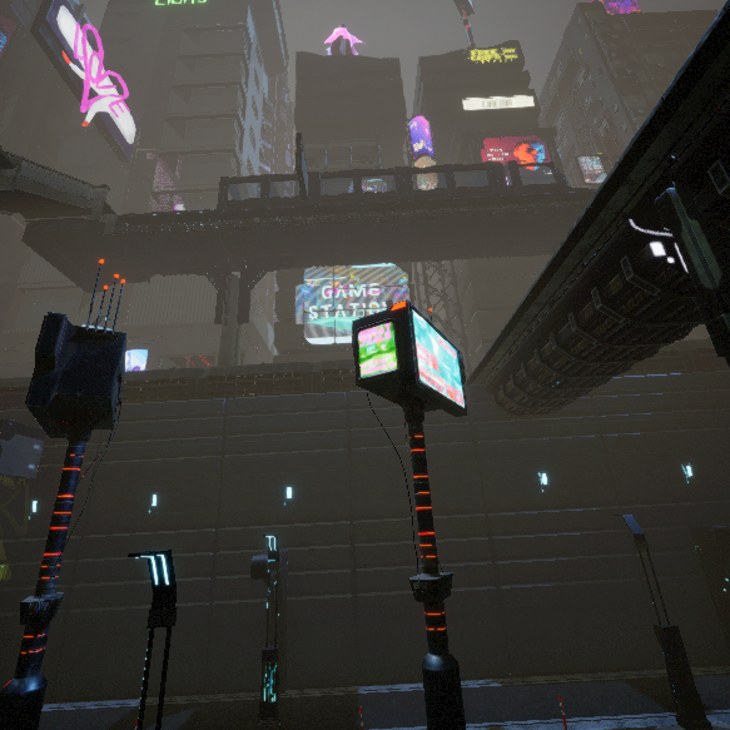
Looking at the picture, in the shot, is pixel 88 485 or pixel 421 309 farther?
pixel 421 309

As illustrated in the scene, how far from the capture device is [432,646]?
6153 millimetres

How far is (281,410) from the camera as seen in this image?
19760 mm

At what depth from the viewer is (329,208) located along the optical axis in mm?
24688

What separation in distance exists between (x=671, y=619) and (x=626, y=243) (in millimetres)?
16455

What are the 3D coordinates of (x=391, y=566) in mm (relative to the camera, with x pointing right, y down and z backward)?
(1117, 8619, -17398)

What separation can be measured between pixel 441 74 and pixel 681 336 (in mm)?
46991

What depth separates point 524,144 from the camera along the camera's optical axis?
125 feet

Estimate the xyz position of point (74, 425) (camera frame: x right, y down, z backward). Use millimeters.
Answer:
(-5354, 1099, -7364)

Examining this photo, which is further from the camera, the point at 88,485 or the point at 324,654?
the point at 88,485

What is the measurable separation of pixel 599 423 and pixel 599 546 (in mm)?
5480

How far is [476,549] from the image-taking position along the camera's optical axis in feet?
57.2

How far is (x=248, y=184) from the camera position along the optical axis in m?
52.2

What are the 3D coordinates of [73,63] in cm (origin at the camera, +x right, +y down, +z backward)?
(-2782, -2879, -3726)

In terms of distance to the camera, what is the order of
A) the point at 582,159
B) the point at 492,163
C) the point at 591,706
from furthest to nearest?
the point at 582,159
the point at 492,163
the point at 591,706

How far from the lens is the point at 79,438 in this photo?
7339 millimetres

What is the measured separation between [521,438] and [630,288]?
1099 cm

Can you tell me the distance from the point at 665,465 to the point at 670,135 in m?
16.7

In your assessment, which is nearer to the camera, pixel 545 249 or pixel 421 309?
pixel 545 249

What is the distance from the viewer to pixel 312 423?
1946 cm

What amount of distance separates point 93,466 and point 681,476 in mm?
27339

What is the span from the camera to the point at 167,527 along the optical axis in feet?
60.0

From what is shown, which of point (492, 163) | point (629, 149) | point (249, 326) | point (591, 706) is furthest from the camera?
point (249, 326)
